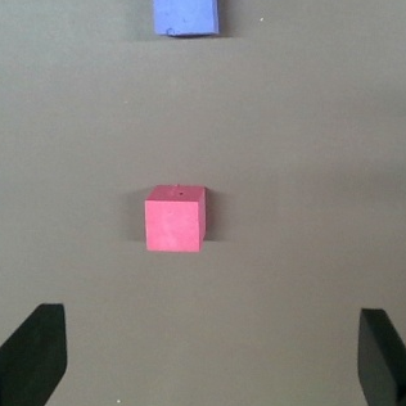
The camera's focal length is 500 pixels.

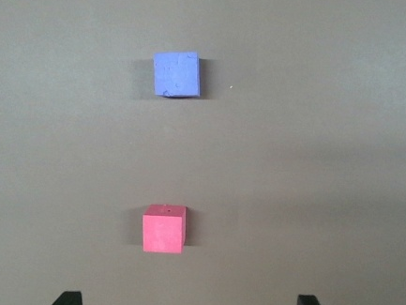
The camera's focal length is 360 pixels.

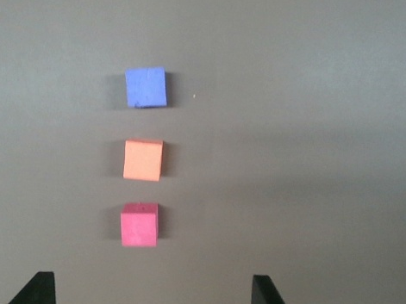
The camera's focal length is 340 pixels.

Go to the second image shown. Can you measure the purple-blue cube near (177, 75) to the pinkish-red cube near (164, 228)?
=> roughly 22.6 cm
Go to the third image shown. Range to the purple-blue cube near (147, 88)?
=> roughly 52.9 cm
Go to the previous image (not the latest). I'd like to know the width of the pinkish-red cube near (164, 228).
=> roughly 6.6 cm
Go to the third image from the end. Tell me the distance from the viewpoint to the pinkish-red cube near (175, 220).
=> roughly 55.0 cm
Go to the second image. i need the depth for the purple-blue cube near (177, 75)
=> roughly 51.2 cm
